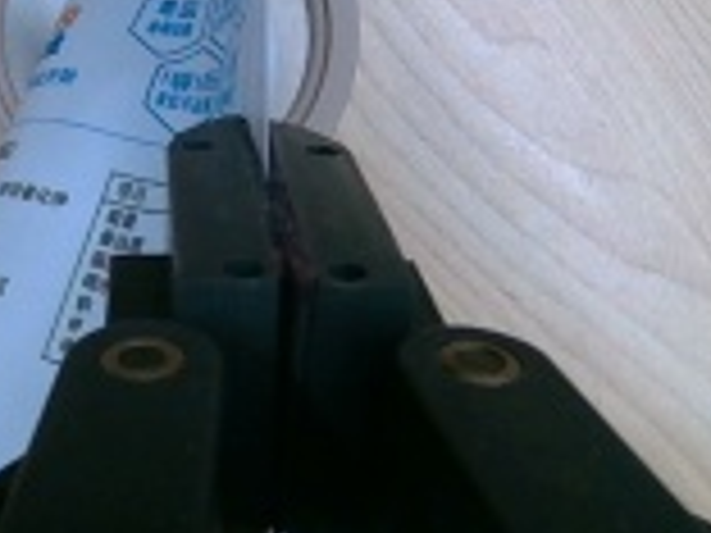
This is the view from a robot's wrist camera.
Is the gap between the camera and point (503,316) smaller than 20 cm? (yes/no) no
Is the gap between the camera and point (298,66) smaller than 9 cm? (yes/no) no
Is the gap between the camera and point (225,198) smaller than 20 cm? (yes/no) yes
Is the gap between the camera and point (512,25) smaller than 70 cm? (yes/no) yes
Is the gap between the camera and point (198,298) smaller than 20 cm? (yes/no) yes
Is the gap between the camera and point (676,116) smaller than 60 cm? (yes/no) yes
